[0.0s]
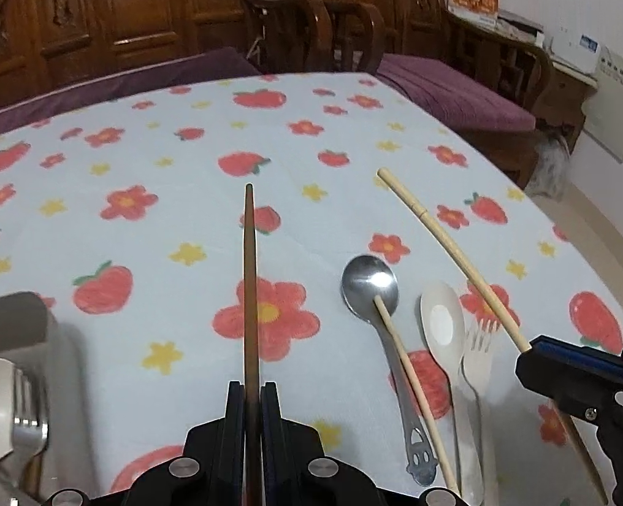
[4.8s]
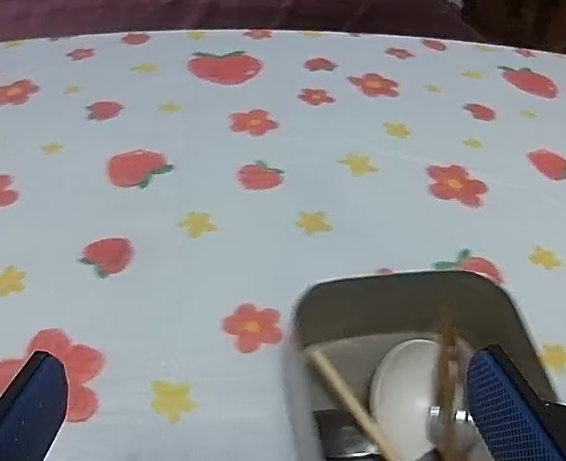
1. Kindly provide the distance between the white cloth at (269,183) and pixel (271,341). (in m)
approximately 0.146 meters
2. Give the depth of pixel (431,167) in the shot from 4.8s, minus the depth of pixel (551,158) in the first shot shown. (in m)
-0.965 meters
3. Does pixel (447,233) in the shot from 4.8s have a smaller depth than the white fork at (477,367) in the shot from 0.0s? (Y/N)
N
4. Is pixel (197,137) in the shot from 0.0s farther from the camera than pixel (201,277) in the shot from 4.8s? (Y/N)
Y
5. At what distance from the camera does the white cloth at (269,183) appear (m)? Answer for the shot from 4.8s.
approximately 0.406 meters
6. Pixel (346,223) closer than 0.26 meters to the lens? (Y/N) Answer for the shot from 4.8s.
N
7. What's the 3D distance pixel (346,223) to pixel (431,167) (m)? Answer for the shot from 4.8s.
approximately 0.114 meters
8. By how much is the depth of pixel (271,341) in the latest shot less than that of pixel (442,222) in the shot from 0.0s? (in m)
0.055 meters
